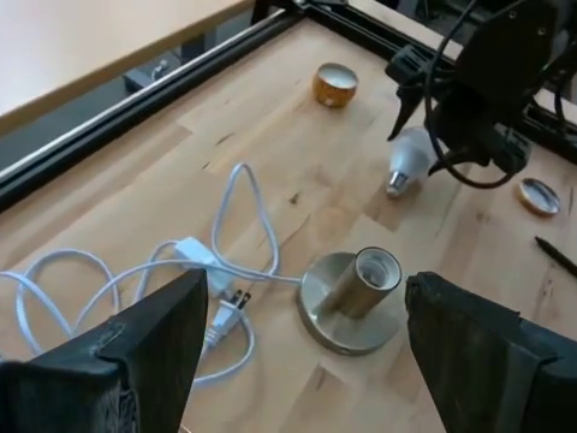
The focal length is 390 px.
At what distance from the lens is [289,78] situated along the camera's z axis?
573 mm

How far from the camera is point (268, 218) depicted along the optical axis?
0.419m

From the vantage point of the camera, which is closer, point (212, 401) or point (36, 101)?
point (212, 401)

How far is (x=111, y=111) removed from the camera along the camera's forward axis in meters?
0.436

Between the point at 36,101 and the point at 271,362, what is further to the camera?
the point at 36,101

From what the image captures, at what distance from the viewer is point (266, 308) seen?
1.180 ft

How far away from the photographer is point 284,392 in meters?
0.320

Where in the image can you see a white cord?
[144, 267]

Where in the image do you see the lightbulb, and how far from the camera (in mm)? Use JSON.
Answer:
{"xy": [411, 154], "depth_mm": 475}

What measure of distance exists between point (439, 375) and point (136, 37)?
0.644 metres

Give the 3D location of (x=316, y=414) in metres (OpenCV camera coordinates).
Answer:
(0.023, 0.162, 0.316)

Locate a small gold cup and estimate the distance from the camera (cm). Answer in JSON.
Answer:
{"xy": [337, 84], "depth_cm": 53.2}

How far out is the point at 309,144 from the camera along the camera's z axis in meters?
0.500

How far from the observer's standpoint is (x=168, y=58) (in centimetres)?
60.9

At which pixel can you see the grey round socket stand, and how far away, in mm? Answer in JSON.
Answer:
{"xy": [355, 295], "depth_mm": 325}

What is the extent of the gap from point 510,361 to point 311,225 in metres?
0.363

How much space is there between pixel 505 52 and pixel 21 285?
43.9cm

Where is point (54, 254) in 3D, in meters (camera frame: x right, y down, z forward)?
(-0.211, 0.034, 0.340)

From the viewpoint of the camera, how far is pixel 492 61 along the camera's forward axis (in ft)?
1.053

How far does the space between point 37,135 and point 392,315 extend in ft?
1.502
